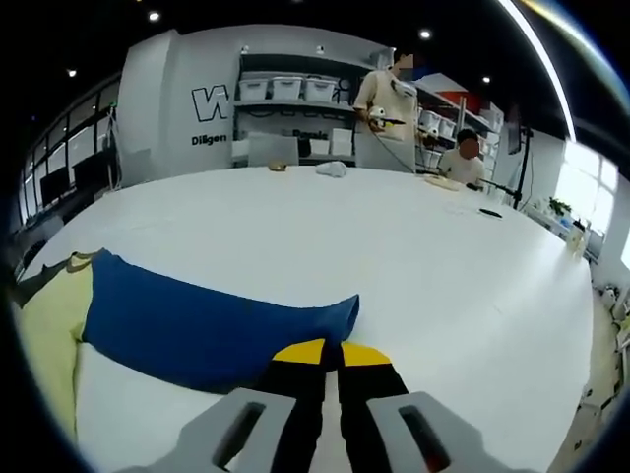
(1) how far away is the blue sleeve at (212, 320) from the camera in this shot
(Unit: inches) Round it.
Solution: 6 in
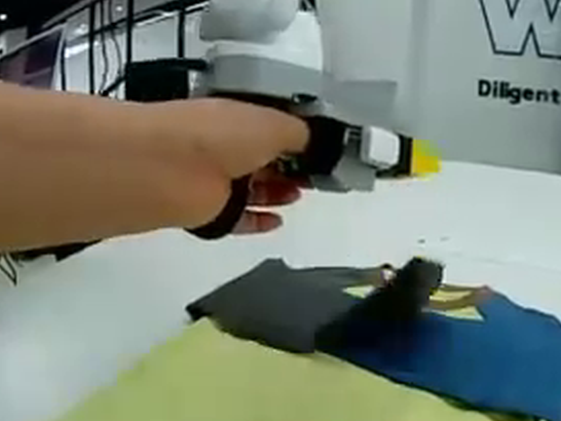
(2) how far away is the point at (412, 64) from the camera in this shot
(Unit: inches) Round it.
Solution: 97 in
